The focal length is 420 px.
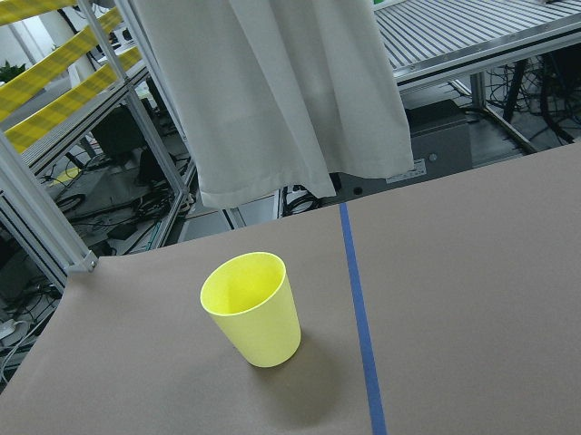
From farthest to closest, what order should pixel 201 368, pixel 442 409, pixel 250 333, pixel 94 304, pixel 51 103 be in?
pixel 51 103, pixel 94 304, pixel 201 368, pixel 250 333, pixel 442 409

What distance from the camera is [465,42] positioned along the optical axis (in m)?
1.036

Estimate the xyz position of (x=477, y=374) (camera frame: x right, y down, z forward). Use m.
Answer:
(0.143, 0.119, 0.321)

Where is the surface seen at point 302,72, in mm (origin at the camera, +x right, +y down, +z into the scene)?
(31, -373, 1072)

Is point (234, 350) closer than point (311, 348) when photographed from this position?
No

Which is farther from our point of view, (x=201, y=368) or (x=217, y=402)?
(x=201, y=368)

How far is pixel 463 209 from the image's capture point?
0.488 m

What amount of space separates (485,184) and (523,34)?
651mm

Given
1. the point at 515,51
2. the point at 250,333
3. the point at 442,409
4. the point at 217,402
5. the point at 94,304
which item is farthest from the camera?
the point at 515,51

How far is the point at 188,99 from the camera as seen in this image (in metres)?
1.047

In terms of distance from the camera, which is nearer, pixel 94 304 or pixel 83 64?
pixel 94 304

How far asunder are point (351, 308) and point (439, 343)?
0.301 ft

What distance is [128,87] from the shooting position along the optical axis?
218.9cm

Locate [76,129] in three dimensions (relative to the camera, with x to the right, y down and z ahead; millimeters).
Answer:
(-867, -366, 1707)

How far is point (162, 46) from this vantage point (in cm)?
98.1

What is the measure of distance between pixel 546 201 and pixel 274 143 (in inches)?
31.03

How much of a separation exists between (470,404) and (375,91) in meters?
0.831

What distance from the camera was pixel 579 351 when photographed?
0.312 meters

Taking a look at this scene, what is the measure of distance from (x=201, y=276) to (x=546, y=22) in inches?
39.05

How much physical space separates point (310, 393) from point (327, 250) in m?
0.186

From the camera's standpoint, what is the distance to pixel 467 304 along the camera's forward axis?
1.242ft

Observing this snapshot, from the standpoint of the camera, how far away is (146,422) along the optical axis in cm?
38.1

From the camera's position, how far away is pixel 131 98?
2198 mm
